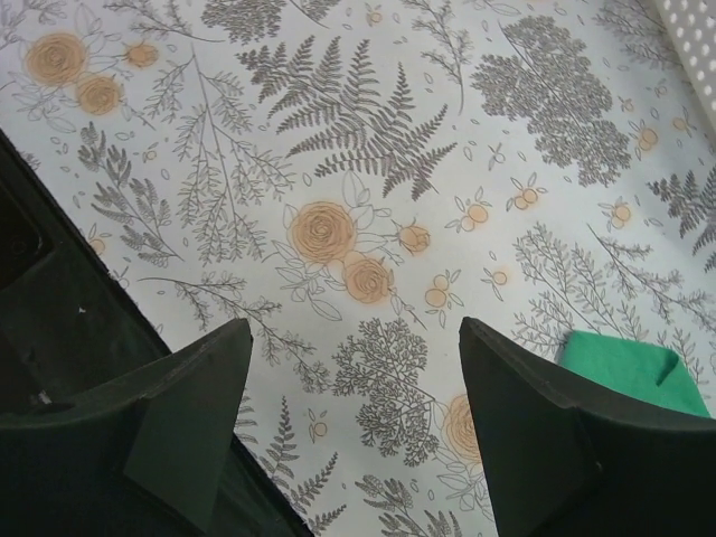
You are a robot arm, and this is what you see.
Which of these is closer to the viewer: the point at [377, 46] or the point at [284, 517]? the point at [284, 517]
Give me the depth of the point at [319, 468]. 24.6cm
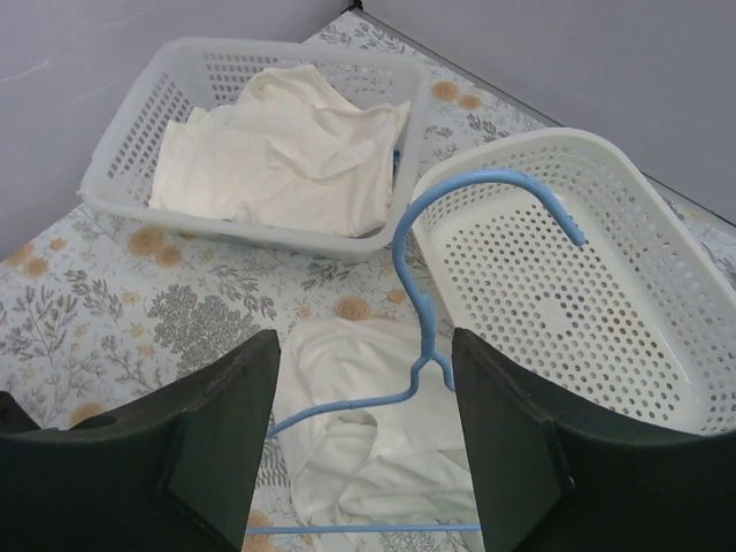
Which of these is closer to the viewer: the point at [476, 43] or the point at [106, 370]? the point at [106, 370]
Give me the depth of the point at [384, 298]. 51.1cm
